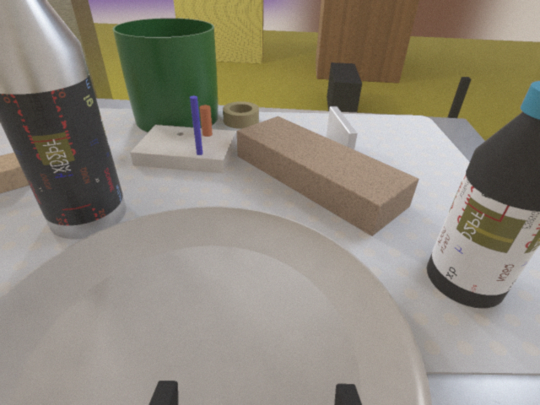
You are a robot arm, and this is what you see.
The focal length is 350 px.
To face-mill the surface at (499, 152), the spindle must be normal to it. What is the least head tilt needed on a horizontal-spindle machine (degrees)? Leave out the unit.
27
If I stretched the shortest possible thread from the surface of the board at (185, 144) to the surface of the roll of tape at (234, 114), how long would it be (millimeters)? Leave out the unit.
42
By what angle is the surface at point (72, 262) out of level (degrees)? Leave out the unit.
29
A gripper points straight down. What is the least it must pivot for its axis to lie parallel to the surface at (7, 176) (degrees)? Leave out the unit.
0
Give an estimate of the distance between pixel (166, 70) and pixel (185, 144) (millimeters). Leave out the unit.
90
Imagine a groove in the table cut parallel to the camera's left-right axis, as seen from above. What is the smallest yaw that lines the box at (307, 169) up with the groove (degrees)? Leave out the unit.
47
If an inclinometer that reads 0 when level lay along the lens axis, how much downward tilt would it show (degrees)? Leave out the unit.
37
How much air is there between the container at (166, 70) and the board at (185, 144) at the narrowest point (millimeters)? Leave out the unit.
5
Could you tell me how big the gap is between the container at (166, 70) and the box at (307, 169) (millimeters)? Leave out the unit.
85
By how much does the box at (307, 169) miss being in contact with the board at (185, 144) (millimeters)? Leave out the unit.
8
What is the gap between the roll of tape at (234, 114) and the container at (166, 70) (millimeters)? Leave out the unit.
8
